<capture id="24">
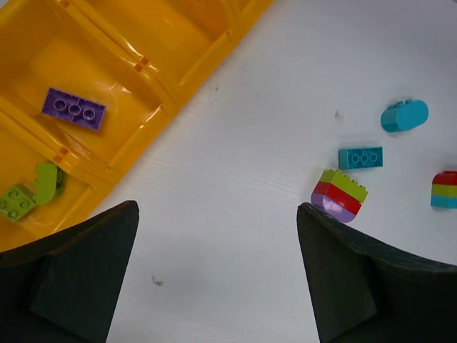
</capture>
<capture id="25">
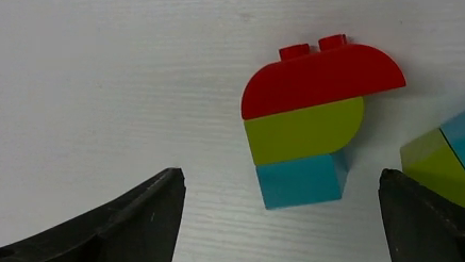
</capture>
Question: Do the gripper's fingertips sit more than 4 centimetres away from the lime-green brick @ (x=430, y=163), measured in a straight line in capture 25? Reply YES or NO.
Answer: YES

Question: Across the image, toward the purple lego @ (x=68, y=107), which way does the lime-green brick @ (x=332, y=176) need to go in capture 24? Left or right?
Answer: left

